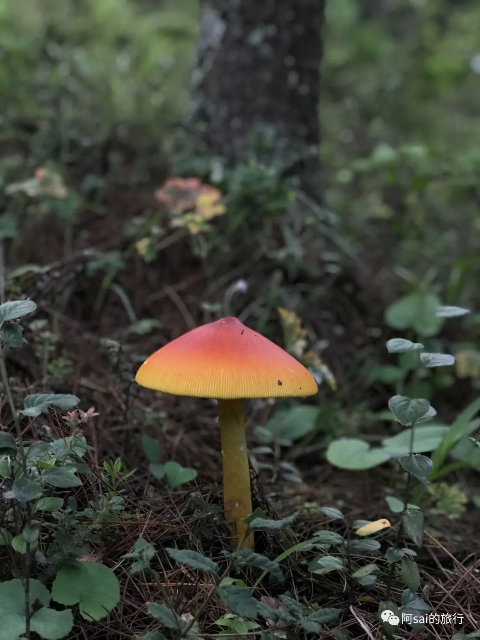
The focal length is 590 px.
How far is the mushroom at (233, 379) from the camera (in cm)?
32.0
